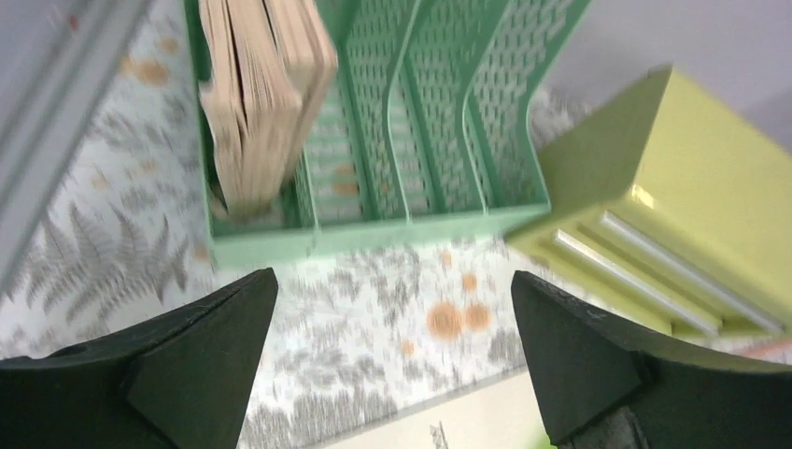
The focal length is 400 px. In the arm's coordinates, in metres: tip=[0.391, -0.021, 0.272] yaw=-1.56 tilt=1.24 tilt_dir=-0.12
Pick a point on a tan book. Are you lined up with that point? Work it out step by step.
Tan book: pixel (261, 103)
Where the gripper would land if it went straight down: (299, 335)
Error right in the image ~ -0.056 m
Error up in the image ~ 0.104 m
Image right, in the arm's axes = (cos(yaw), sin(yaw)) = (cos(-1.56), sin(-1.56)) = (0.011, -1.000)
Image up, in the arm's axes = (-sin(yaw), cos(yaw)) = (1.000, 0.011)
Move = error right * image right + error up * image up = -0.056 * (0.011, -1.000) + 0.104 * (1.000, 0.011) = (0.103, 0.057) m
Goal = tip + move = (0.391, -0.021) + (0.103, 0.057) = (0.494, 0.036) m
Distance to move = sqrt(0.103**2 + 0.057**2) = 0.118 m
Lined up (within 0.02 m)? 0.118 >= 0.02, so no
